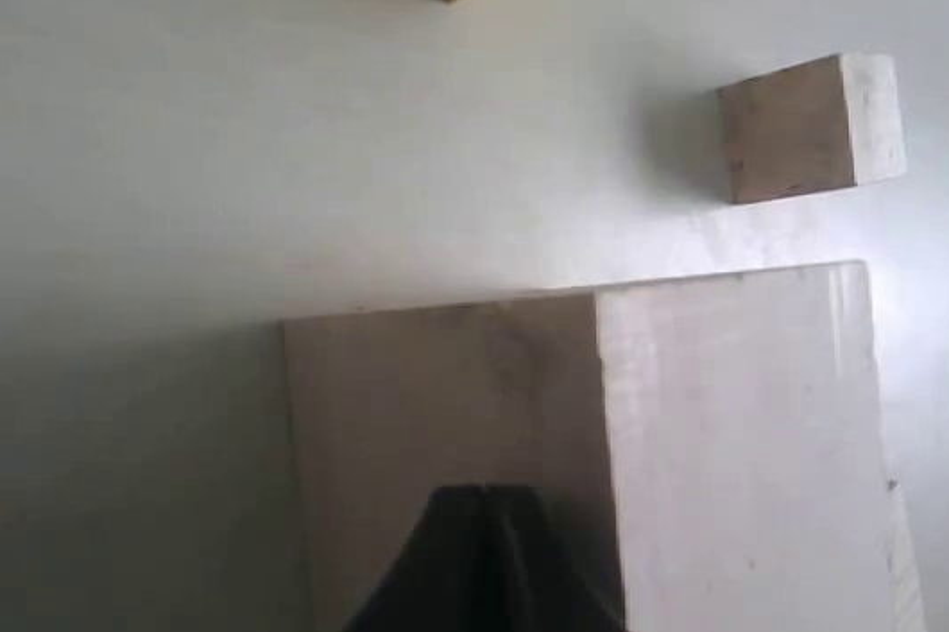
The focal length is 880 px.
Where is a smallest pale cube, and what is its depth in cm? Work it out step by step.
Location: (813, 126)
Edge pixels: (726, 140), (899, 112)
Size in the image = √((899 - 726)² + (140 - 112)²) = 175 px
Actual size ≈ 5.3 cm
Distance from the camera = focal length · actual size / size in the image = 880 · 5.3 / 175 = 26.7 cm
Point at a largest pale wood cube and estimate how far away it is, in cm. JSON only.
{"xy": [690, 421], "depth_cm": 12.3}
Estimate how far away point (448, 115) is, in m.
0.20
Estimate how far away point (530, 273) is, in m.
0.22
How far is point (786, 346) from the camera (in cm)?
14.4
